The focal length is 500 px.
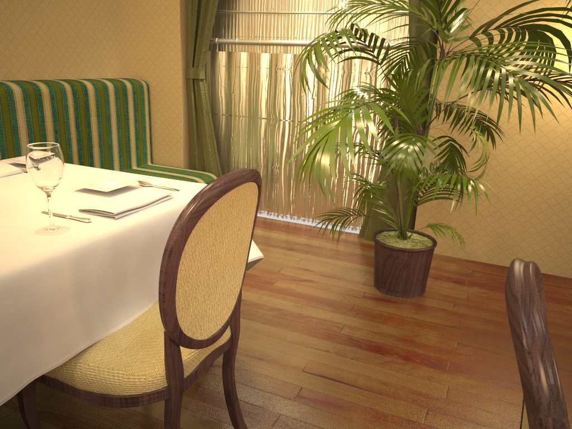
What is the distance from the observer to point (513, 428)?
5.75 ft

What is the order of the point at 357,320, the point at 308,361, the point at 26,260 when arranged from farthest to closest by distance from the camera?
the point at 357,320 > the point at 308,361 > the point at 26,260

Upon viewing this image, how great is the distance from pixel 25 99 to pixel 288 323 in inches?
80.4

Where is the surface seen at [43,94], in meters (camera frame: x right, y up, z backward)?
(-1.49, 0.74, -3.04)

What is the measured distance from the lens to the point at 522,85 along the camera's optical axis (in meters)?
1.83

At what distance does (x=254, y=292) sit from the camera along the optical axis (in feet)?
8.80

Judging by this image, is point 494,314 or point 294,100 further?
point 294,100

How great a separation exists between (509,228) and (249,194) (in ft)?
7.75

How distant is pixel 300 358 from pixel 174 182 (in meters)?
0.91

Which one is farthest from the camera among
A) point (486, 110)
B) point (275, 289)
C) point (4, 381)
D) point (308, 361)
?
point (486, 110)

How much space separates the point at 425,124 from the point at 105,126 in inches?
87.5

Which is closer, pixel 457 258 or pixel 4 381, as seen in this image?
pixel 4 381

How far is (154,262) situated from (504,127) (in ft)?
7.76

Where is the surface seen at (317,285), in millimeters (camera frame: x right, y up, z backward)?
(178, -403, -2802)

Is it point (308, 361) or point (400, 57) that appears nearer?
point (308, 361)

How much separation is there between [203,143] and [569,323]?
274cm

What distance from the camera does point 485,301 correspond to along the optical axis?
2.69 meters

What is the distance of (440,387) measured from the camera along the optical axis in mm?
1956

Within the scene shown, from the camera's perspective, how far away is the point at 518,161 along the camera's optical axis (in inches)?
118

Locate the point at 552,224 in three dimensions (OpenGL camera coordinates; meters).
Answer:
(1.62, -0.06, -3.01)

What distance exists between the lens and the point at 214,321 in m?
1.32

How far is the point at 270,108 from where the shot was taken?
3.78 meters

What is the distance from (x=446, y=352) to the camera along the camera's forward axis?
7.23 feet
